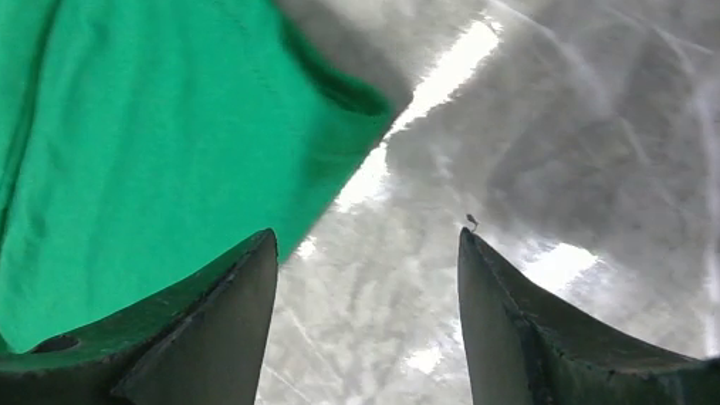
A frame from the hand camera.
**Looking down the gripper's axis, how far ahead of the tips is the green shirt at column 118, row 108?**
70 millimeters.

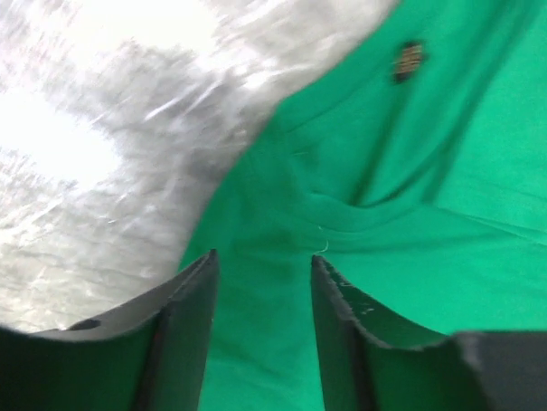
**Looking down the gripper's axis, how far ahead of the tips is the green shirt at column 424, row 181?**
58 millimeters.

